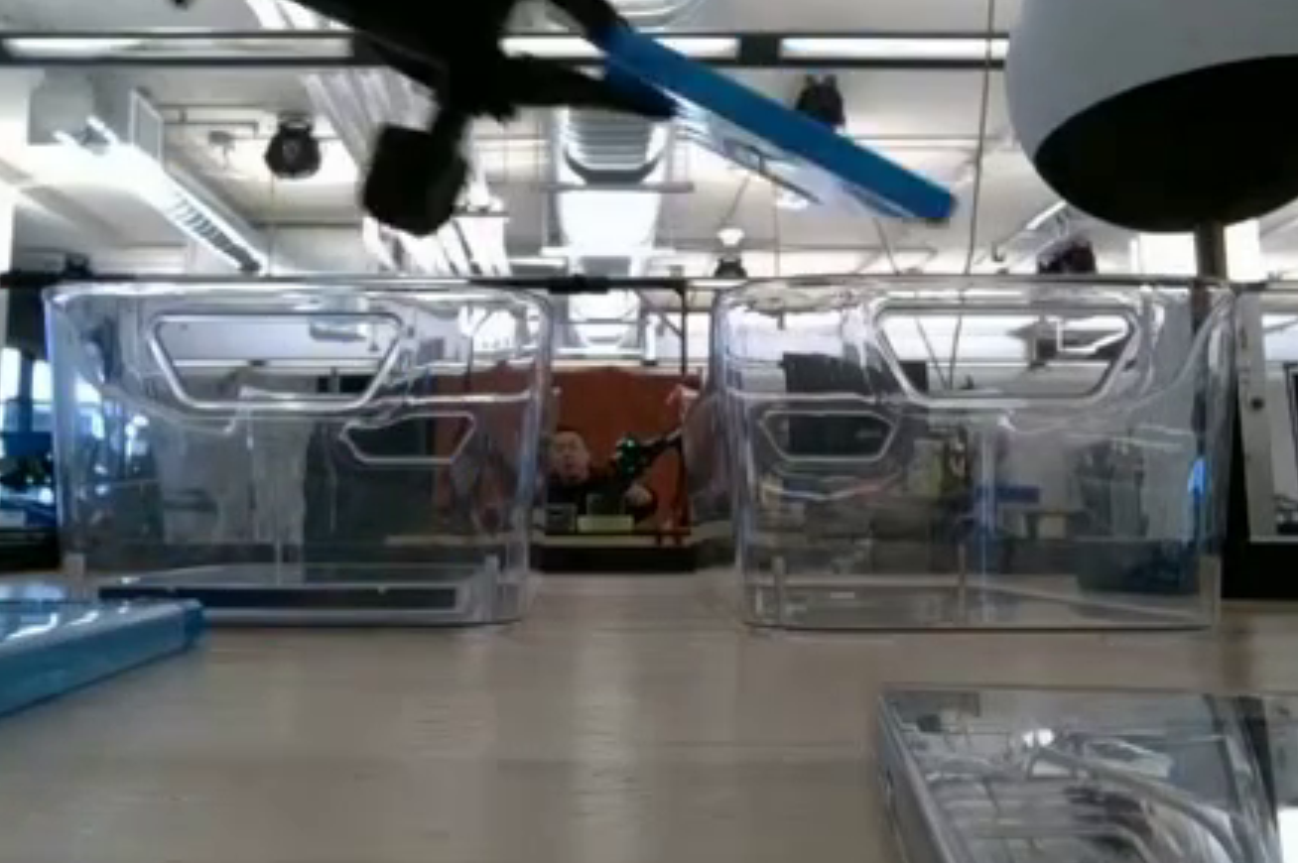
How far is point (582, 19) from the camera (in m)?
0.385
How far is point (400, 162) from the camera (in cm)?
39.4
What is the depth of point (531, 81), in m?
0.387
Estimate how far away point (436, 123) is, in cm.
41.0
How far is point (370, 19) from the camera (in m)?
0.390
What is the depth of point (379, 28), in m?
0.394
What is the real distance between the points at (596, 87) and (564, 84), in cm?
1.4
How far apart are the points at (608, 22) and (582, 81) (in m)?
0.025
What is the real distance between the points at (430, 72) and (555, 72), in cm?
9.0
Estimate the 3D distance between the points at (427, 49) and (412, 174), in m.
0.053
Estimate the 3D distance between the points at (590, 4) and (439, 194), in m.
0.096
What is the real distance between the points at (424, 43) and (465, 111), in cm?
3.2
